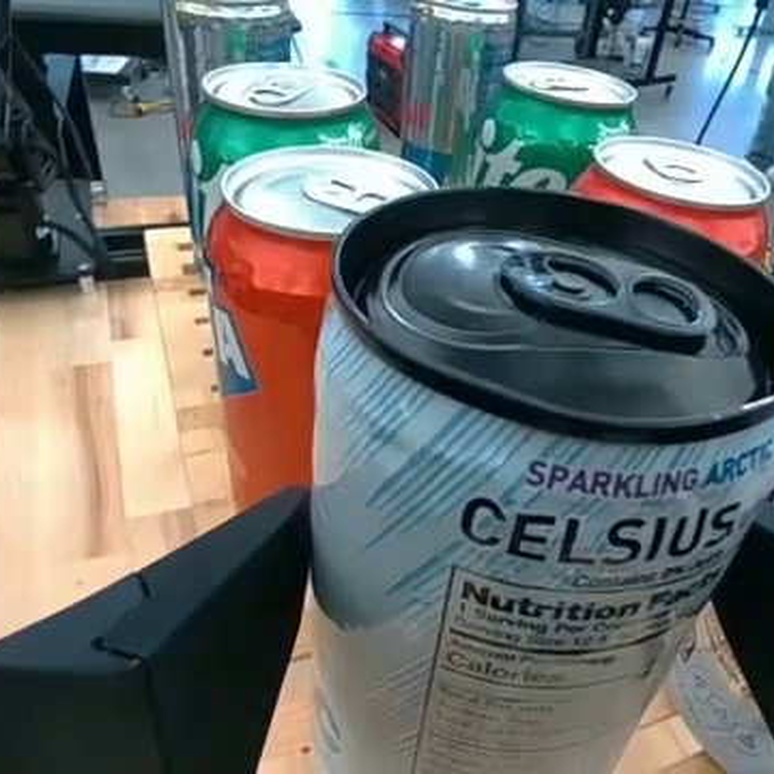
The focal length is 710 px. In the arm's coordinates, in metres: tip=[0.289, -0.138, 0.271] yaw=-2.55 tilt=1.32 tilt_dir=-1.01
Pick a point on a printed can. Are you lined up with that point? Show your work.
Printed can: pixel (459, 52)
Spot straight below the gripper: (515, 511)
Gap right in the image ≈ -0.009 m
Gap up in the image ≈ 0.294 m
Image right, in the arm's axes = (cos(yaw), sin(yaw)) = (cos(-2.55), sin(-2.55)) = (-0.830, -0.558)
Image up, in the arm's axes = (-sin(yaw), cos(yaw)) = (0.558, -0.830)
Move = gap right × image right + gap up × image up = -0.009 × (-0.830, -0.558) + 0.294 × (0.558, -0.830) = (0.172, -0.239) m
Target = tip + move = (0.289, -0.138) + (0.172, -0.239) = (0.461, -0.377) m
Distance to move = √(0.172² + (-0.239)²) = 0.294 m
Lined up (within 0.02 m)? 0.294 ≥ 0.02, so no
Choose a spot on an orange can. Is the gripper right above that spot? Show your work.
Orange can: pixel (295, 190)
Spot straight below the gripper: (515, 511)
Gap right in the image ≈ -0.051 m
Gap up in the image ≈ 0.091 m
Image right, in the arm's axes = (cos(yaw), sin(yaw)) = (cos(-2.55), sin(-2.55)) = (-0.830, -0.558)
Image up, in the arm's axes = (-sin(yaw), cos(yaw)) = (0.558, -0.830)
Move = gap right × image right + gap up × image up = -0.051 × (-0.830, -0.558) + 0.091 × (0.558, -0.830) = (0.093, -0.047) m
Target = tip + move = (0.289, -0.138) + (0.093, -0.047) = (0.382, -0.185) m
Distance to move = √(0.093² + (-0.047)²) = 0.104 m
Lined up (within 0.02 m)? 0.104 ≥ 0.02, so no
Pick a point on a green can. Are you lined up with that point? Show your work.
Green can: pixel (560, 108)
Spot straight below the gripper: (515, 511)
Gap right in the image ≈ 0.030 m
Gap up in the image ≈ 0.202 m
Image right, in the arm's axes = (cos(yaw), sin(yaw)) = (cos(-2.55), sin(-2.55)) = (-0.830, -0.558)
Image up, in the arm's axes = (-sin(yaw), cos(yaw)) = (0.558, -0.830)
Move = gap right × image right + gap up × image up = 0.030 × (-0.830, -0.558) + 0.202 × (0.558, -0.830) = (0.088, -0.184) m
Target = tip + move = (0.289, -0.138) + (0.088, -0.184) = (0.377, -0.322) m
Distance to move = √(0.088² + (-0.184)²) = 0.204 m
Lined up (within 0.02 m)? 0.204 ≥ 0.02, so no
